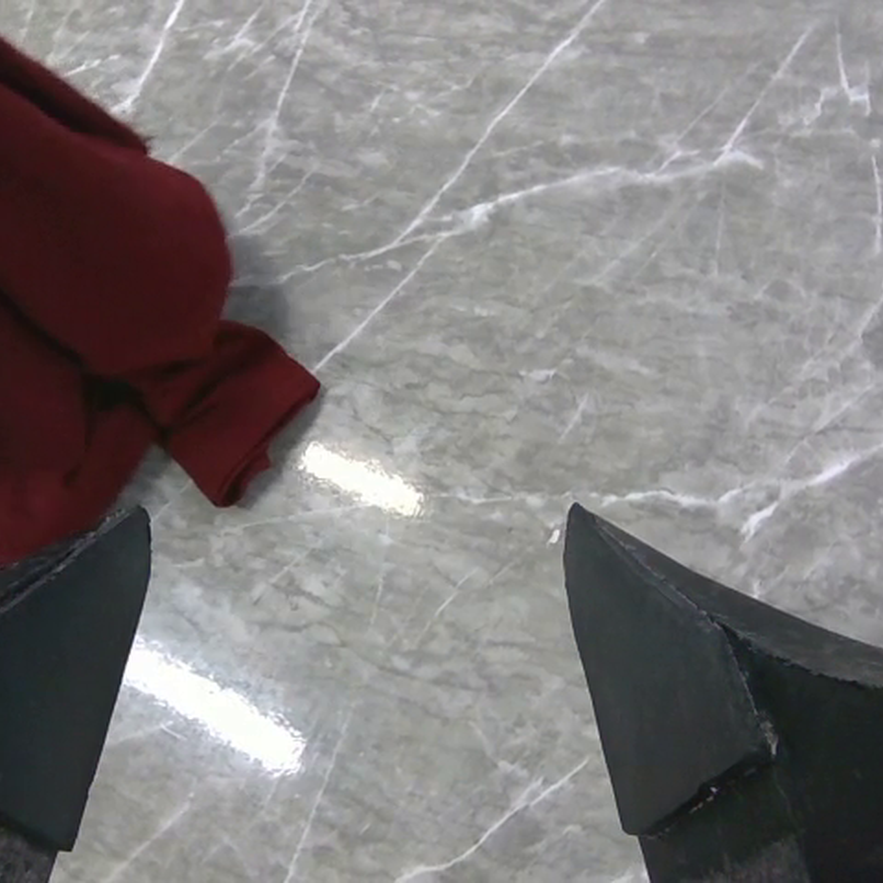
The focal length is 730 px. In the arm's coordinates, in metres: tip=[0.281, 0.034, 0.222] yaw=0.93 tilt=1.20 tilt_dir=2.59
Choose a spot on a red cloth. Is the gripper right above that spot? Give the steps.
Red cloth: pixel (2, 280)
Spot straight below the gripper: (469, 611)
Error right in the picture: about -0.195 m
Error up in the picture: about 0.139 m
Picture right, in the arm's axes = (cos(yaw), sin(yaw)) = (cos(0.93), sin(0.93)) = (0.598, 0.802)
Picture up, in the arm's axes = (-sin(yaw), cos(yaw)) = (-0.802, 0.598)
Move = error right * picture right + error up * picture up = -0.195 * (0.598, 0.802) + 0.139 * (-0.802, 0.598) = (-0.228, -0.073) m
Target = tip + move = (0.281, 0.034) + (-0.228, -0.073) = (0.053, -0.039) m
Distance to move = sqrt((-0.228)^2 + (-0.073)^2) = 0.239 m
Lined up (within 0.02 m)? 0.239 >= 0.02, so no
